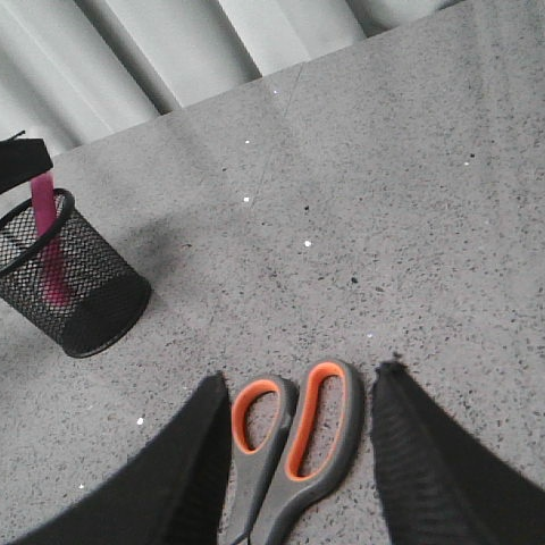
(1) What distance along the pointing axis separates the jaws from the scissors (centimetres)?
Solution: 11.1
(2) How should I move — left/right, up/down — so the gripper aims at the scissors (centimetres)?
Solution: left: 1.4 and down: 12.5
